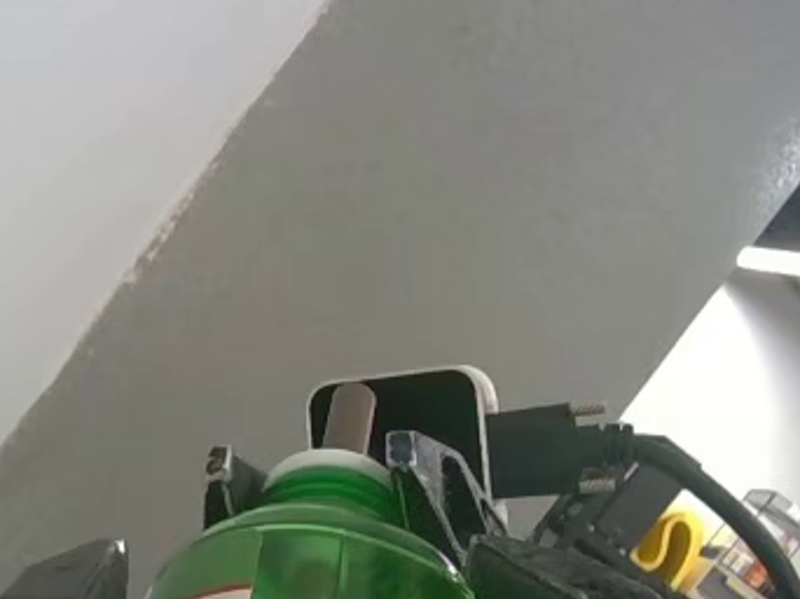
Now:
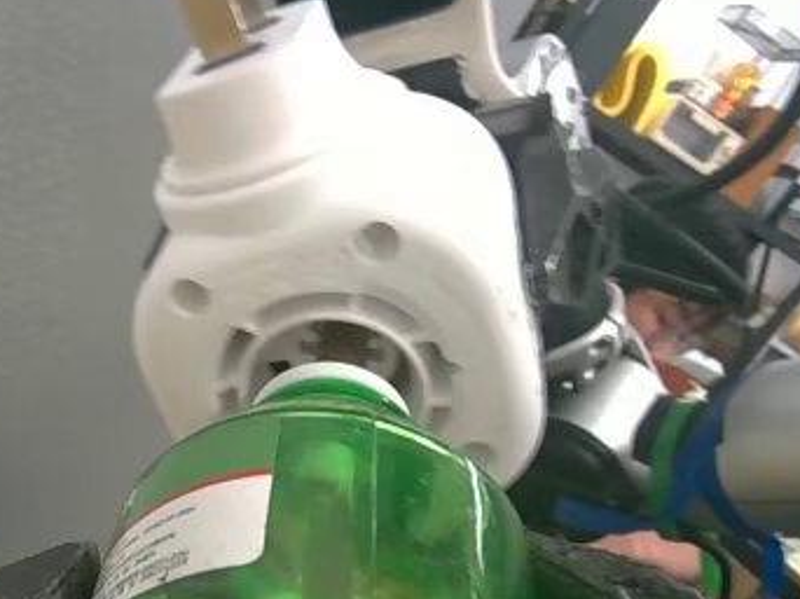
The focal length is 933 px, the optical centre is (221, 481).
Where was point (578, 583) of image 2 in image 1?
on the gripper
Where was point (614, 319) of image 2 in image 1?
out of view
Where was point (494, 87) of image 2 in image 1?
out of view
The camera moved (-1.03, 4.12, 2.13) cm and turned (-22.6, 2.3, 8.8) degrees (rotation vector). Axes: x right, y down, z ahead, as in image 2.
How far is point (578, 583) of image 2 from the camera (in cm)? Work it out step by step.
In image 1: it moves with the camera, so can't triangulate
Depth by eye ≈ 8.0 cm
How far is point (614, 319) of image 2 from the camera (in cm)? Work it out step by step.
In image 1: out of view, so can't triangulate
Depth by eye ≈ 28.7 cm
